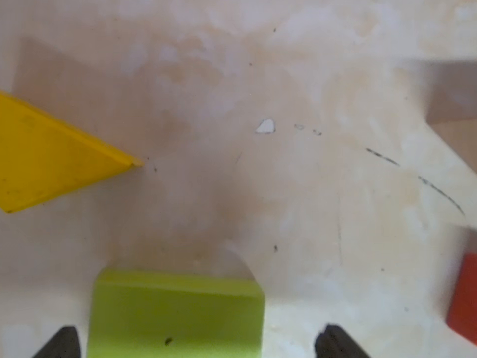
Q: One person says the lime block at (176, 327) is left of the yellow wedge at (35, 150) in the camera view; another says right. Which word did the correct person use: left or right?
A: right
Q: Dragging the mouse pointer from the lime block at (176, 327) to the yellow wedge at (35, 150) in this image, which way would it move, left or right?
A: left
